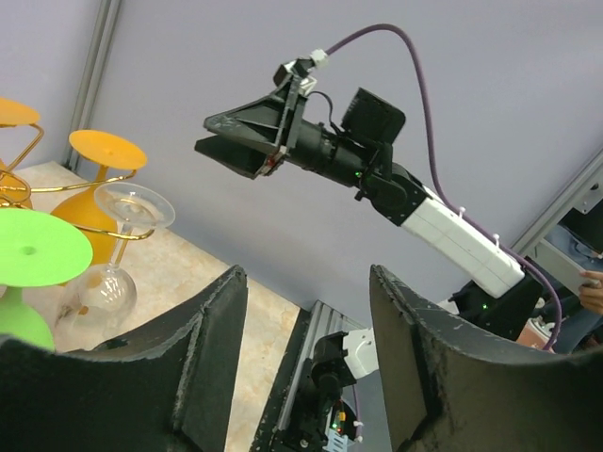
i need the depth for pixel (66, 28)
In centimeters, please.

73.6 cm.

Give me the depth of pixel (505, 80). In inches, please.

27.1 in.

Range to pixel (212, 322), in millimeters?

90 mm.

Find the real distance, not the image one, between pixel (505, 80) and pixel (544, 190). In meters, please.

0.240 m.

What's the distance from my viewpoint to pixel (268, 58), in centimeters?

76.1 cm.

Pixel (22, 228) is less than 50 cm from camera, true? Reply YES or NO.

YES.

